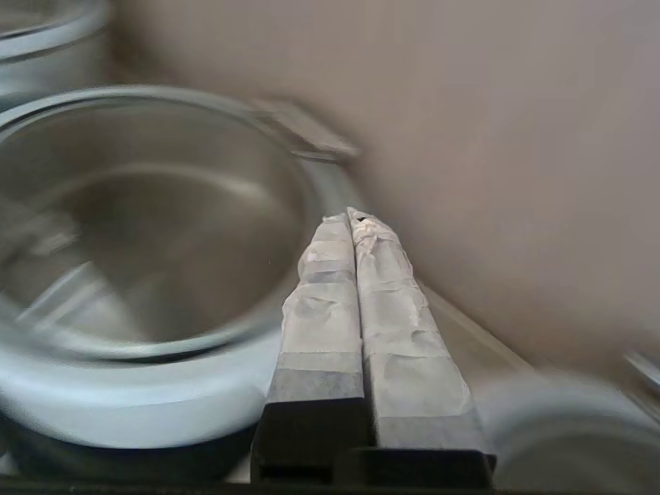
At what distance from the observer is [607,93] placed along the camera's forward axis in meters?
0.31

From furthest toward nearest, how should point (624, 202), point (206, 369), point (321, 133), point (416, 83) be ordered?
point (321, 133) > point (416, 83) > point (624, 202) > point (206, 369)

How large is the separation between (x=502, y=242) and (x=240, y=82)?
36.6 cm

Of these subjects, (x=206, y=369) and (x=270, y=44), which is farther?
(x=270, y=44)

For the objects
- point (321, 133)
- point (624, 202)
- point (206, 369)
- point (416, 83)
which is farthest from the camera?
point (321, 133)

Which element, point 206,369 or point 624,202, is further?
point 624,202

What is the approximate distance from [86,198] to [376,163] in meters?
0.30

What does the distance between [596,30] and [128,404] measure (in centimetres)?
38.9

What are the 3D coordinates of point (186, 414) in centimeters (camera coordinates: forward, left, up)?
(28.3, 9.4, -10.9)

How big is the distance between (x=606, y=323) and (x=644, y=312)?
1.26 inches

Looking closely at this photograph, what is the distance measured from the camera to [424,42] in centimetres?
37.9

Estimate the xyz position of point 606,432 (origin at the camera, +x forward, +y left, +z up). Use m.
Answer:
(0.341, -0.212, -0.143)

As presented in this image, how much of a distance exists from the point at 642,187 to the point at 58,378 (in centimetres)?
40.9

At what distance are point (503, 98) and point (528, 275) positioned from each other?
0.529 ft

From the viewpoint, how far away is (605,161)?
330 millimetres

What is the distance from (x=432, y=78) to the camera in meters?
0.39

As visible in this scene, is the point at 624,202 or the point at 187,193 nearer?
the point at 624,202

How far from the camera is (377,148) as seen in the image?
46.1 cm

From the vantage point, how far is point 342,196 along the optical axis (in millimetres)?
424

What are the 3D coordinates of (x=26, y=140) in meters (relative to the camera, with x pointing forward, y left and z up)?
(0.385, 0.275, 0.097)

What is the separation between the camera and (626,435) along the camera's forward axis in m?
0.34

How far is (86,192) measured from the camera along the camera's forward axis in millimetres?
443

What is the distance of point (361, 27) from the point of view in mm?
410
